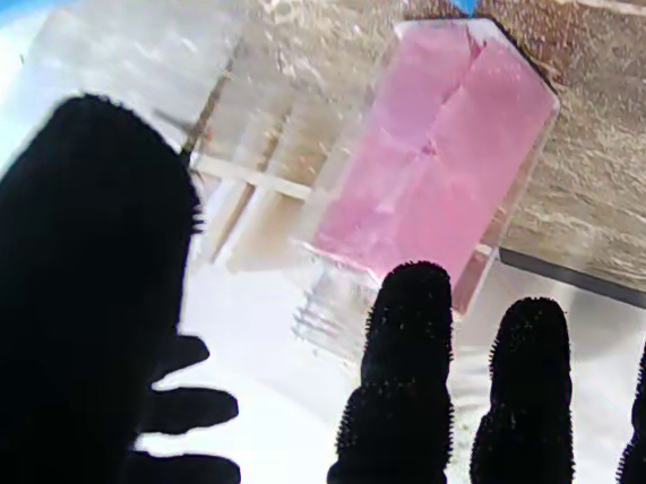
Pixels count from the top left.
<question>distance from camera to the spot at pixel x=16, y=357? (in centimeters)</question>
<answer>6.2 centimeters</answer>
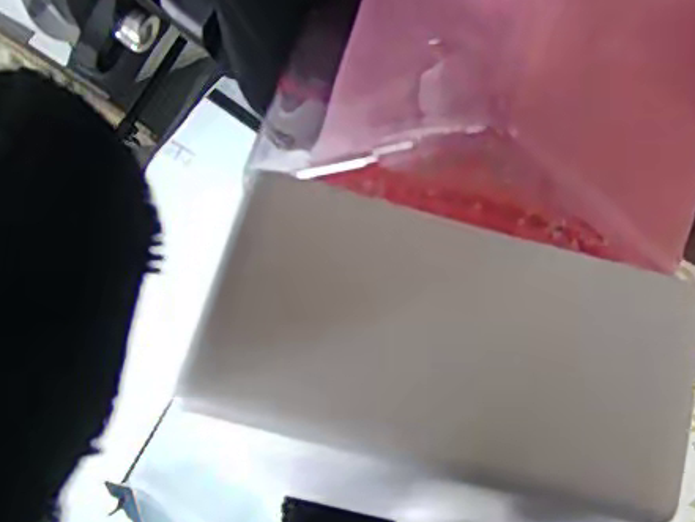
<question>distance from camera to the spot at pixel x=675, y=18? (in centimeters)</question>
<answer>12.0 centimeters</answer>
